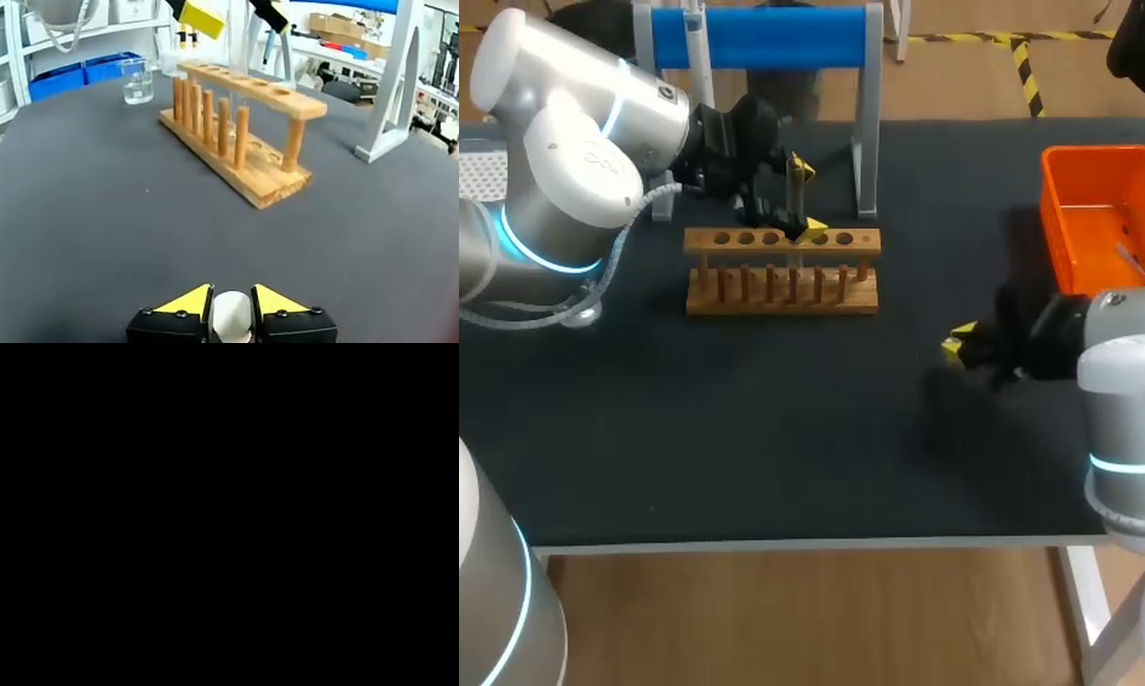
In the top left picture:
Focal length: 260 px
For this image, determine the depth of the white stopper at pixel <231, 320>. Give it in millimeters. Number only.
90
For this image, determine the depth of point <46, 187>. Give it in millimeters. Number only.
235
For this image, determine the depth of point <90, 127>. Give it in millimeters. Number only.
371
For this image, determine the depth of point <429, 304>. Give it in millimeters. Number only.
126
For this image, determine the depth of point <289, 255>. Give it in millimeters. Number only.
174
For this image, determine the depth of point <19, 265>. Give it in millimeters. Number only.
148
